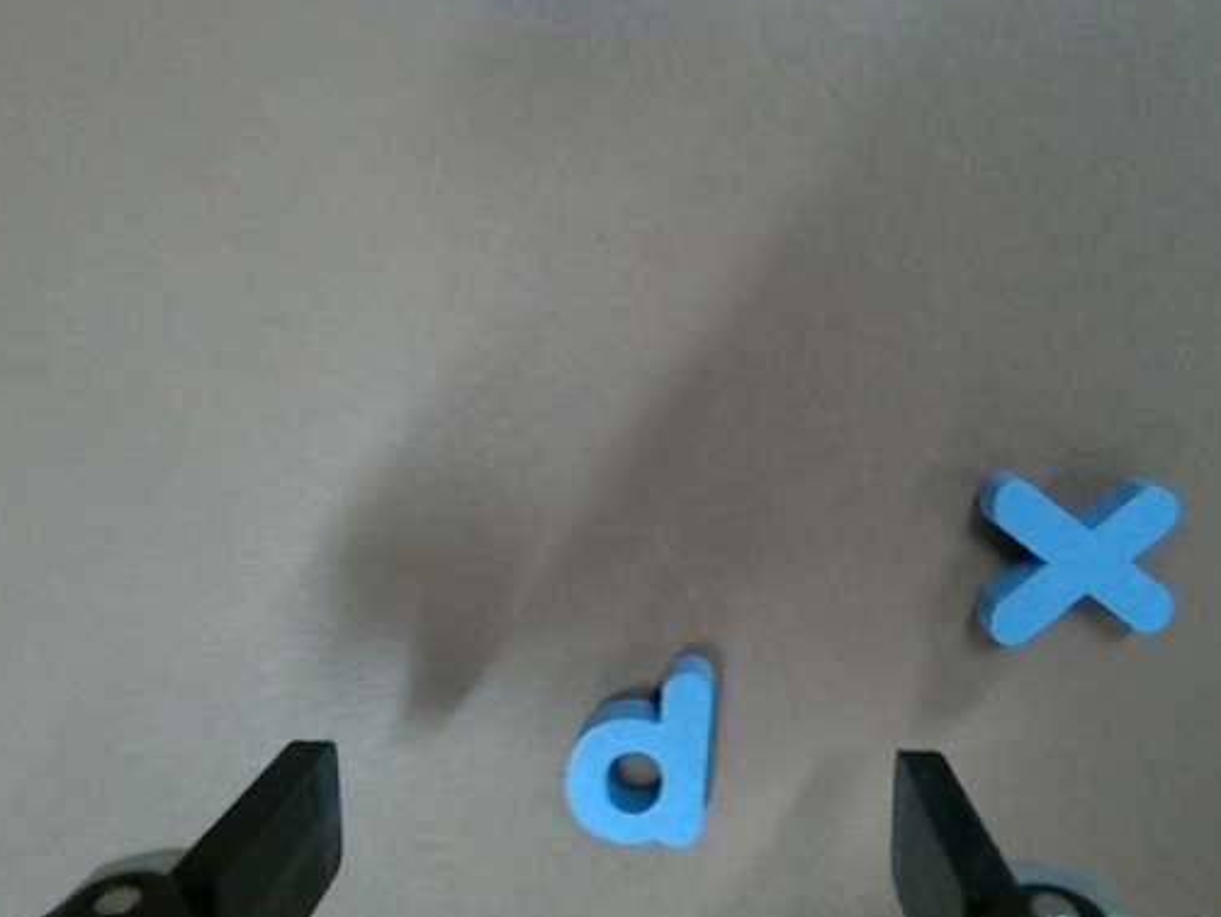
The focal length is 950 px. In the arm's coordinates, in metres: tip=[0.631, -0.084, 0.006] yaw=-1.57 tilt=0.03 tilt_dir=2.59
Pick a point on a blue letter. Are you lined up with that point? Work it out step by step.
Blue letter: at (672, 730)
Spot straight below the gripper: (619, 784)
Error right in the picture ≈ 0.010 m
Error up in the picture ≈ 0.010 m
Picture right, in the arm's axes = (cos(yaw), sin(yaw)) = (cos(-1.57), sin(-1.57)) = (0.001, -1.000)
Picture up, in the arm's axes = (-sin(yaw), cos(yaw)) = (1.000, 0.001)
Move = error right × picture right + error up × picture up = 0.010 × (0.001, -1.000) + 0.010 × (1.000, 0.001) = (0.010, -0.010) m
Target = tip + move = (0.631, -0.084) + (0.010, -0.010) = (0.641, -0.094) m
Distance to move = √(0.010² + (-0.010)²) = 0.014 m
Lined up (within 0.02 m)? 0.014 < 0.02, so yes
